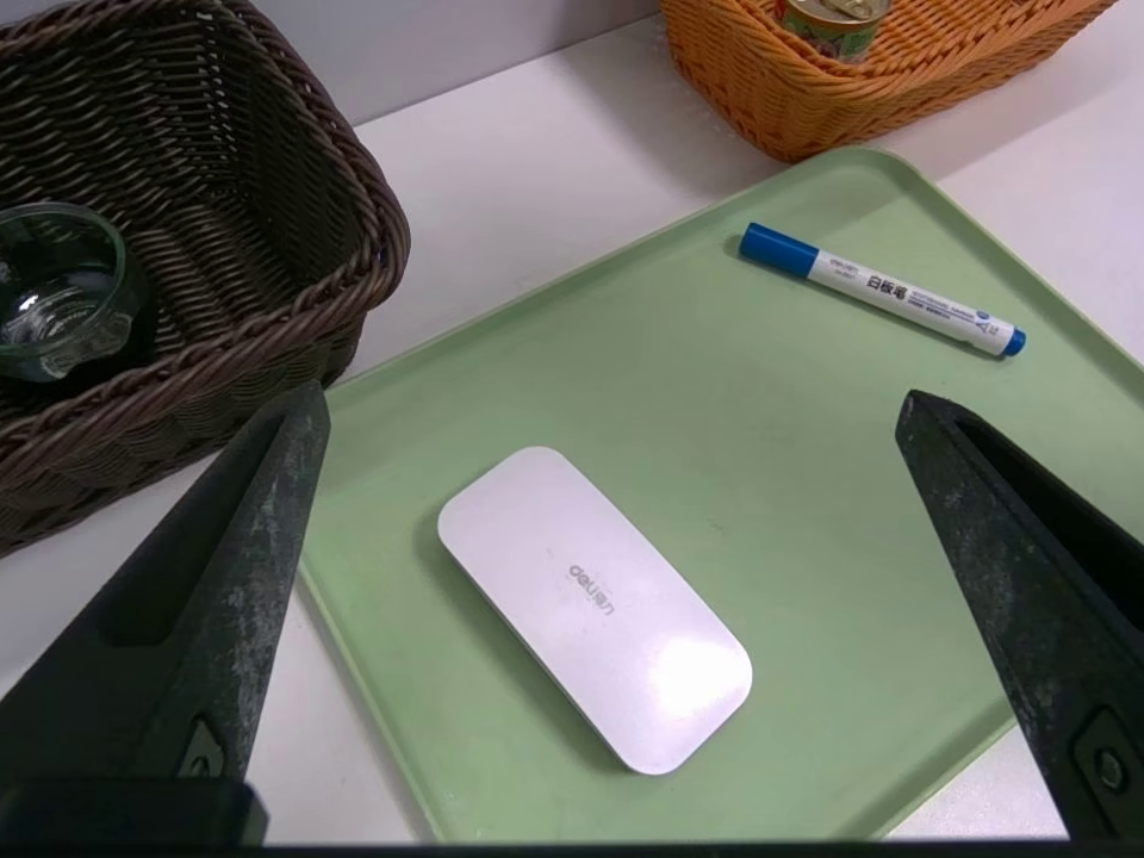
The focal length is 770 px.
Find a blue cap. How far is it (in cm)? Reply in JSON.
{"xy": [770, 248], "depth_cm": 38.9}
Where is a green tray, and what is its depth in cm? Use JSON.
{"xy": [701, 373], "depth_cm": 36.7}
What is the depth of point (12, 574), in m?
0.315
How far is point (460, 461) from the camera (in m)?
0.342
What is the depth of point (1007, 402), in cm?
36.4
